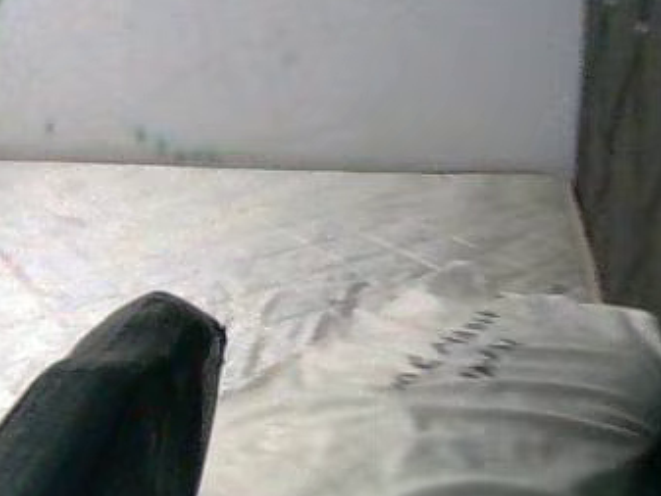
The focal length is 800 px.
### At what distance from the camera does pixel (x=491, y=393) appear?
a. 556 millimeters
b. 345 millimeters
a.

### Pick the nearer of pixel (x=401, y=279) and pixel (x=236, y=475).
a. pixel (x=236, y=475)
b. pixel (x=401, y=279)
a.

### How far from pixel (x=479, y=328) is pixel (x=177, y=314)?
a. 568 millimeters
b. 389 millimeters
a.

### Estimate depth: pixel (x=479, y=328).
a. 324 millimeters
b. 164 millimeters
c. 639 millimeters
c.

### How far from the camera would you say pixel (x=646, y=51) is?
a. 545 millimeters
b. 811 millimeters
b.

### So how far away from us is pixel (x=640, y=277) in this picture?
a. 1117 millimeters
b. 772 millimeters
b.

